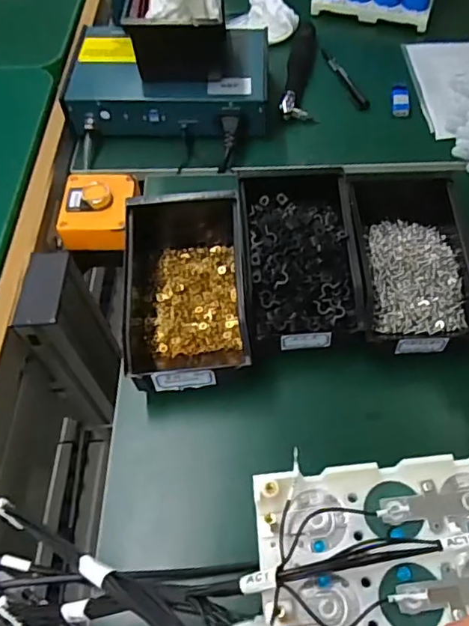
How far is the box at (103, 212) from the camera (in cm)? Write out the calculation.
Edge pixels: (63, 194), (140, 194)
Actual span across the line of sight ≈ 7.9 cm
Span in pixels = 140 − 63 = 77 px
Focal length ≈ 560 px
Distance from the camera = focal length × actual span ÷ span in pixels = 560 × 7.9 ÷ 77 = 57.5 cm
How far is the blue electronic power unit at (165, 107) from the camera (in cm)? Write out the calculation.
Edge pixels: (67, 81), (268, 84)
Actual span across the line of sight ≈ 24.9 cm
Span in pixels = √((268 − 67)² + (84 − 81)²) = 201 px
Distance from the camera = focal length × actual span ÷ span in pixels = 560 × 24.9 ÷ 201 = 69.4 cm
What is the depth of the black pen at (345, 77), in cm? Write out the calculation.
Edge pixels: (323, 48), (367, 109)
Actual span across the line of sight ≈ 10.2 cm
Span in pixels = √((367 − 323)² + (109 − 48)²) = 75 px
Distance from the camera = focal length × actual span ÷ span in pixels = 560 × 10.2 ÷ 75 = 76.2 cm
